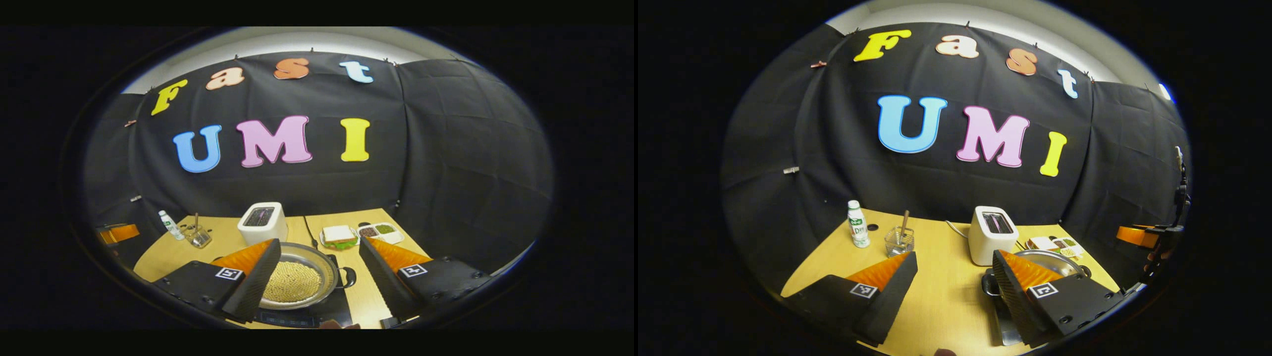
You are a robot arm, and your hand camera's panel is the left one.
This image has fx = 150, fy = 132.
> Tell me how far into the scene the toaster at (262, 221) sits, measured from the camera.
(A) 42.7 centimeters
(B) 21.3 centimeters
(A) 42.7 centimeters
> the depth at point (333, 293)?
(A) 14.1 centimeters
(B) 26.7 centimeters
(B) 26.7 centimeters
> Point (385, 231) and point (285, 255): which is further from the camera?
(A) point (285, 255)
(B) point (385, 231)
(B) point (385, 231)
> Check whether the distance from the camera to point (324, 244) is below 34 centimeters.
(A) No
(B) Yes
(A) No
> What is the depth value of point (317, 282)?
(A) 52.8 centimeters
(B) 28.7 centimeters
(C) 97.0 centimeters
(B) 28.7 centimeters
